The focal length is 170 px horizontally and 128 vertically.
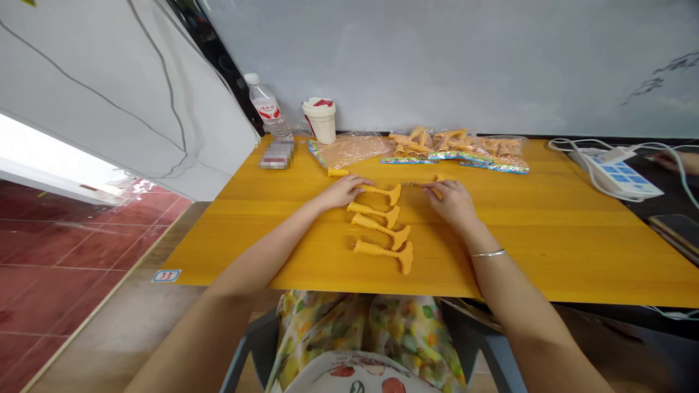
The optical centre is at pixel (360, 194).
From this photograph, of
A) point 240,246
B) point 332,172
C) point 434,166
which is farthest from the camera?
point 434,166

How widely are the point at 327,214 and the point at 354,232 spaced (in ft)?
0.272

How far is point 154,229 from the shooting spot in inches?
53.18

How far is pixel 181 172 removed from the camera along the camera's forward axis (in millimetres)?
937

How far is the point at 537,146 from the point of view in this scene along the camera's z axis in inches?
22.27

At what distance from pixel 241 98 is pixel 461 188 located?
2.149 ft

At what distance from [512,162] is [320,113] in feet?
1.837

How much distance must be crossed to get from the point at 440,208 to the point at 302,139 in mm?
525

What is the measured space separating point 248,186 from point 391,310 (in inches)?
22.06

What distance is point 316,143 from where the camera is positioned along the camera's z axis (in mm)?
549

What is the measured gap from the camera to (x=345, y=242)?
1.133 feet

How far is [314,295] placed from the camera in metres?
0.453

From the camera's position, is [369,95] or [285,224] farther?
[369,95]

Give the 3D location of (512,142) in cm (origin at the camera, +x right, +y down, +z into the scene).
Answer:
(47.0, -21.3, 53.2)

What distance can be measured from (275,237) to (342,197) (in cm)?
15.0

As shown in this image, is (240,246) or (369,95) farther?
(369,95)

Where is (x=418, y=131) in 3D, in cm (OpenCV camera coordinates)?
(18.9, -27.1, 55.2)

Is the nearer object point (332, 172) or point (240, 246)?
point (240, 246)

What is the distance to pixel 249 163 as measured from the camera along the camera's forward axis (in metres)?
0.510

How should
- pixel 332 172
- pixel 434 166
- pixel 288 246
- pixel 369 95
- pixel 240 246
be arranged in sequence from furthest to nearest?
pixel 369 95, pixel 434 166, pixel 332 172, pixel 240 246, pixel 288 246

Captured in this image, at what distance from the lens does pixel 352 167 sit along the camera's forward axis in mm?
512

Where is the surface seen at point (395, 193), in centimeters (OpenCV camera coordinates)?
(8.4, -0.4, 41.0)

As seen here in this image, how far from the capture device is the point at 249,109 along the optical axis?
1.728 feet
